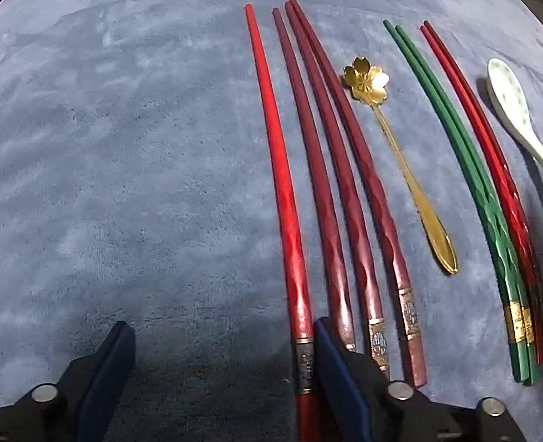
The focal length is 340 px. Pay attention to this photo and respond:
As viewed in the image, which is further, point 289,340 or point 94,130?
point 94,130

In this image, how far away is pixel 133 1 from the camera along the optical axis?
0.629 feet

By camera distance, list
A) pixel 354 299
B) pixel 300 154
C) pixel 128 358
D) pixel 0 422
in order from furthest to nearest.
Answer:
1. pixel 300 154
2. pixel 354 299
3. pixel 128 358
4. pixel 0 422

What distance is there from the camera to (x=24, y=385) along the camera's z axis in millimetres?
94

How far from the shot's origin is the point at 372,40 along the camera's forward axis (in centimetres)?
19.8

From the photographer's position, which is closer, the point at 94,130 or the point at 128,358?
the point at 128,358

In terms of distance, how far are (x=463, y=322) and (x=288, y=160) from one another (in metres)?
0.11

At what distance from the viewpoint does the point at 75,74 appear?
0.514ft

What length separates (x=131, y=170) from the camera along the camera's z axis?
0.445ft

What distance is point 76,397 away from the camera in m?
0.06

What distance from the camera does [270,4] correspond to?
201 mm

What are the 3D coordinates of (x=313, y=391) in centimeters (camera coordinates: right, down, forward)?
(1.6, 6.0, 11.0)

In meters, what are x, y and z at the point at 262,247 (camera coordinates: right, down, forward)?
(-0.003, 0.010, 0.130)

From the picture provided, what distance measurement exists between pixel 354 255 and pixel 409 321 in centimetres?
3.5

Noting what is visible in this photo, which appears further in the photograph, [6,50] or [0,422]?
[6,50]

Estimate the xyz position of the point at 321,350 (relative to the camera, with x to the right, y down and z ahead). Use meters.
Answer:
(0.018, 0.043, 0.107)

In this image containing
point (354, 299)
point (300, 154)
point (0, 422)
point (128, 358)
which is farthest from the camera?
point (300, 154)

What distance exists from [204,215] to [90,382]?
0.08 meters

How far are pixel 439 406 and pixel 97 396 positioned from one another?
0.286 feet

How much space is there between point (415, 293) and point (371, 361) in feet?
0.17

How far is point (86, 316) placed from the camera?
0.359ft

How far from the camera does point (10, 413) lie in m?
0.05

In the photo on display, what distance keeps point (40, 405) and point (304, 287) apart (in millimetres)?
95
